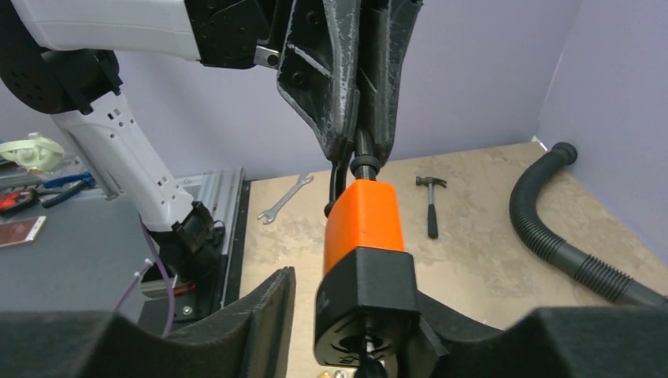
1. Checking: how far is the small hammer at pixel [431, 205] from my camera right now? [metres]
It's about 0.688 m away.
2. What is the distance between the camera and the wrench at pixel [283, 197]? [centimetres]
It's about 75.5 cm away.
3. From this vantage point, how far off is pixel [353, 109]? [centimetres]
12.9 cm or so.
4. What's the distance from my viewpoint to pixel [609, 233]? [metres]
Roughly 0.608 m.
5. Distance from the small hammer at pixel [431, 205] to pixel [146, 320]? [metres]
I get 0.546 m.
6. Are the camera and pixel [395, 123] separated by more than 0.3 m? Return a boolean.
false
